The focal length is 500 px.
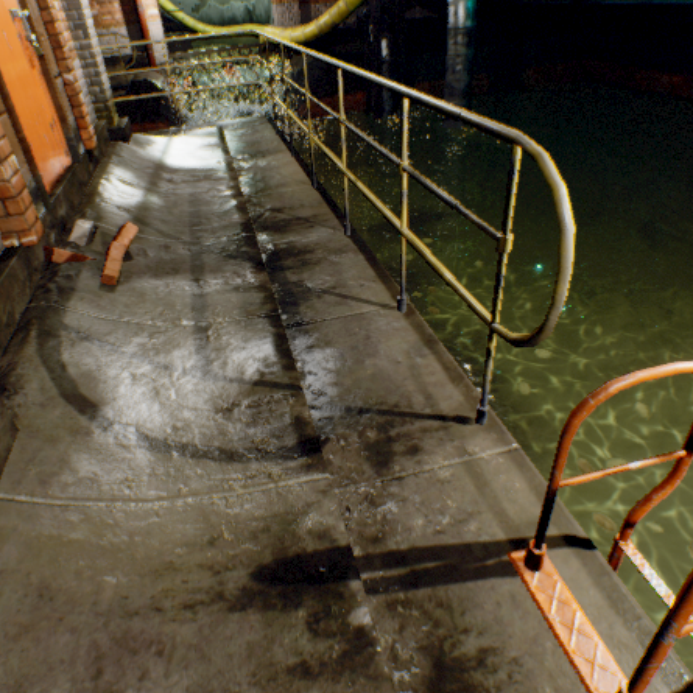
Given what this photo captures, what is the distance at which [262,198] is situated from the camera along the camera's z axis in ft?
16.2

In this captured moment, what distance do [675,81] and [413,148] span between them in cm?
620

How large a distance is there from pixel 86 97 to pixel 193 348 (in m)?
4.13

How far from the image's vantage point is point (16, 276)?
2496 mm

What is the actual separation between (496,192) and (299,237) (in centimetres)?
1332

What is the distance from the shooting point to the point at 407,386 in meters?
2.63

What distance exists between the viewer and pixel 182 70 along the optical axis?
45.0 feet

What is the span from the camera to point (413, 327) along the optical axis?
3.04 metres

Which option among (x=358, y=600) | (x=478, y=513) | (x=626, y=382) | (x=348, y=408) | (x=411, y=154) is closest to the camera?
(x=626, y=382)

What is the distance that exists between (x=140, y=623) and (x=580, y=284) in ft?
43.9

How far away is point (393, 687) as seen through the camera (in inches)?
59.6

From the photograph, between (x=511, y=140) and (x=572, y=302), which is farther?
(x=572, y=302)

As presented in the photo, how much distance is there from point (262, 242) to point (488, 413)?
8.08 ft

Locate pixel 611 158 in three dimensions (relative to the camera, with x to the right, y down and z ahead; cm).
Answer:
(730, -532, 1412)

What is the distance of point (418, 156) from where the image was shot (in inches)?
565

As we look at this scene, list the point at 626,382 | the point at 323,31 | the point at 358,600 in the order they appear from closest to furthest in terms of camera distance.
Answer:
the point at 626,382 → the point at 358,600 → the point at 323,31

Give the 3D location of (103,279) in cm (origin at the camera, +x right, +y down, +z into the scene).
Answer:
(-153, -43, 298)

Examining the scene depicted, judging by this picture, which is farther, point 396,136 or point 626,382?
point 396,136

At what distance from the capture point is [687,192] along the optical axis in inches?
482

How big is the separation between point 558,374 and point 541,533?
9.37 metres

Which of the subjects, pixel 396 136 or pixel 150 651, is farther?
pixel 396 136

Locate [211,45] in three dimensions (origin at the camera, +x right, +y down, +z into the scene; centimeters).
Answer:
(-594, -1316, 2019)

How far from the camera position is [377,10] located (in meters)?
10.8
